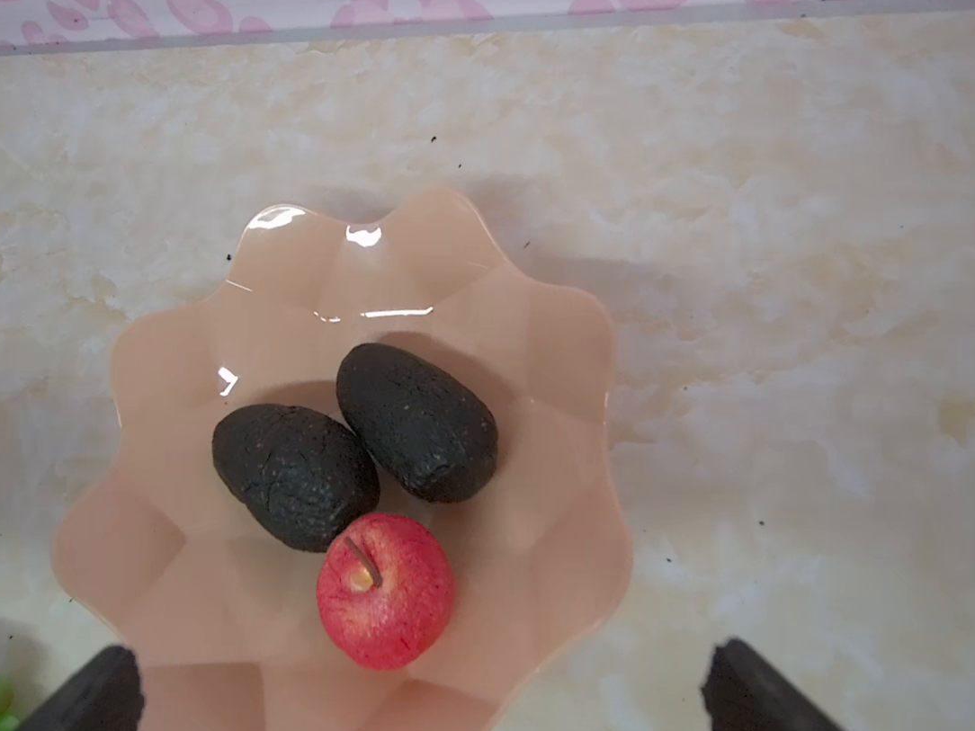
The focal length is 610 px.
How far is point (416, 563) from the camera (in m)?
0.230
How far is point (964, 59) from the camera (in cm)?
34.1
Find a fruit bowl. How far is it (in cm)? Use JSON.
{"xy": [214, 633], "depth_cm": 26.8}
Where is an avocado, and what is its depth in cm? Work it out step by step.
Position in the image: (293, 477)
Edge pixels: (248, 510), (341, 424)
Apparent size = sqrt((341 - 248)^2 + (510 - 424)^2) = 127 px
Physical size ≈ 5.3 cm
Distance from the camera = focal length * physical size / apparent size = 610 * 5.3 / 127 = 25.5 cm
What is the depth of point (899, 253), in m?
0.301
